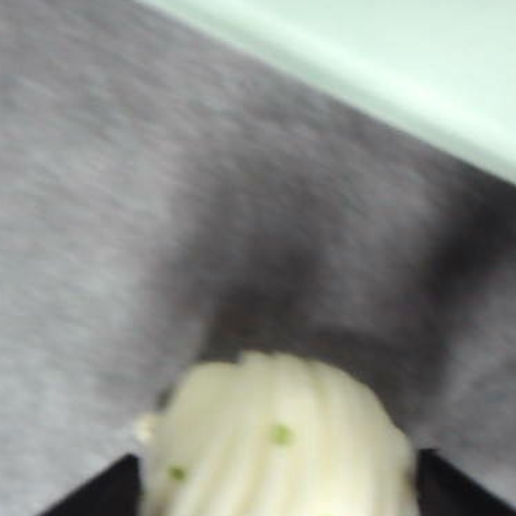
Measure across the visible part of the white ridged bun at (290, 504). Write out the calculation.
Actual span ≈ 4.9 cm
Edges: (141, 500), (417, 508)
Apparent span = √((417 − 141)² + (508 − 500)²) = 276 px
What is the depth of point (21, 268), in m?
0.126
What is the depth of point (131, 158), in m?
0.116
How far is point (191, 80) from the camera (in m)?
0.111
